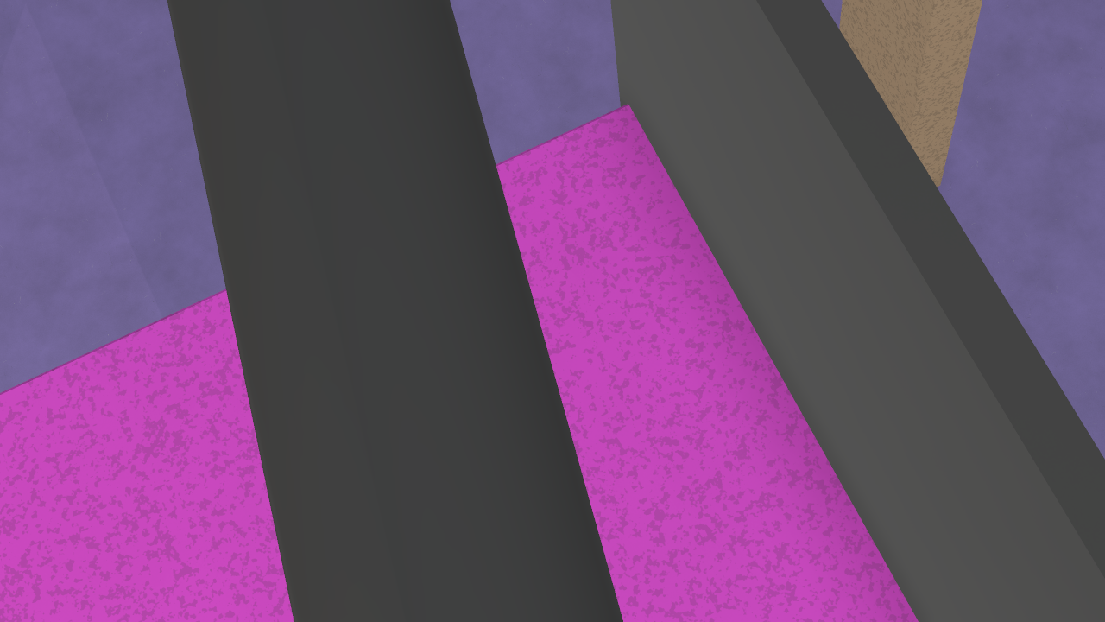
The point at (x=739, y=43) is at a depth of 780 mm.
The z-distance from the camera to the point at (x=516, y=116) is 2107 mm.
The estimated depth of the point at (x=430, y=215) from the camera is 410 mm.
In this image, the depth of the point at (x=877, y=184) is roughly 700 mm.
Out of the point at (x=517, y=76) and the point at (x=477, y=380), closest to the camera is the point at (x=477, y=380).
